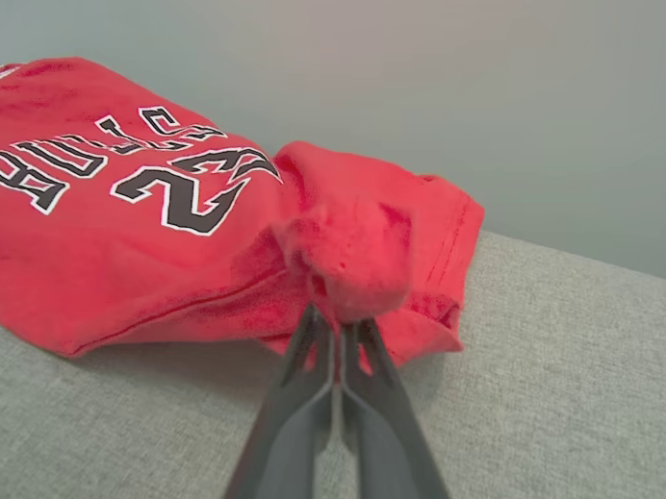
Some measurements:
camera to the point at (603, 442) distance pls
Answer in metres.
0.167 metres
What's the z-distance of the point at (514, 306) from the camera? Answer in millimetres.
217 millimetres
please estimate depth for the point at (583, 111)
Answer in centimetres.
36.3 centimetres
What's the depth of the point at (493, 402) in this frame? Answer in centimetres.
17.5 centimetres
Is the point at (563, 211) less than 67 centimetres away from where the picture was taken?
yes
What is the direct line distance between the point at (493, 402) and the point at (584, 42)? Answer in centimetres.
28.1 centimetres
